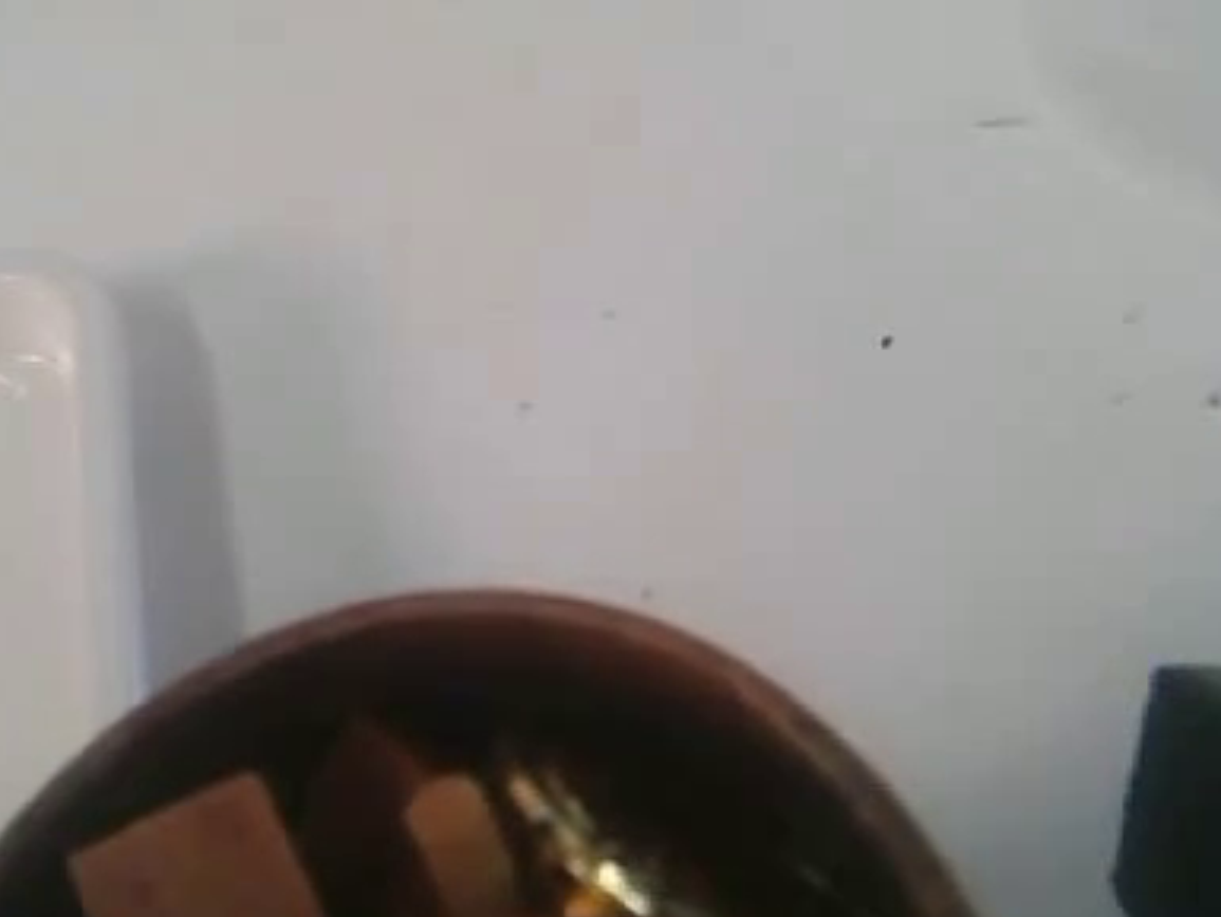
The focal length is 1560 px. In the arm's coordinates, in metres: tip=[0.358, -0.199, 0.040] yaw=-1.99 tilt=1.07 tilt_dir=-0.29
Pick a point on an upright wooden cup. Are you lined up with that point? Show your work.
Upright wooden cup: at (489, 667)
Going straight down, the gripper lands at: (506, 745)
Gap right in the image ≈ 0.003 m
Gap up in the image ≈ -0.002 m
Image right, in the arm's axes = (cos(yaw), sin(yaw)) = (cos(-1.99), sin(-1.99)) = (-0.407, -0.913)
Image up, in the arm's axes = (-sin(yaw), cos(yaw)) = (0.913, -0.407)
Move = gap right · image right + gap up · image up = 0.003 · (-0.407, -0.913) + (-0.002) · (0.913, -0.407) = (-0.003, -0.002) m
Goal = tip + move = (0.358, -0.199) + (-0.003, -0.002) = (0.355, -0.201) m
Length of the move = √((-0.003)² + (-0.002)²) = 0.004 m
Lined up (within 0.02 m)? 0.004 < 0.02, so yes
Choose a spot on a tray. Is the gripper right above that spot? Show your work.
Tray: at (68, 322)
Going straight down, the gripper lands at: (506, 745)
Gap right in the image ≈ -0.083 m
Gap up in the image ≈ 0.107 m
Image right, in the arm's axes = (cos(yaw), sin(yaw)) = (cos(-1.99), sin(-1.99)) = (-0.407, -0.913)
Image up, in the arm's axes = (-sin(yaw), cos(yaw)) = (0.913, -0.407)
Move = gap right · image right + gap up · image up = -0.083 · (-0.407, -0.913) + 0.107 · (0.913, -0.407) = (0.131, 0.032) m
Goal = tip + move = (0.358, -0.199) + (0.131, 0.032) = (0.489, -0.167) m
Length of the move = √(0.131² + 0.032²) = 0.135 m
Lined up (within 0.02 m)? 0.135 ≥ 0.02, so no
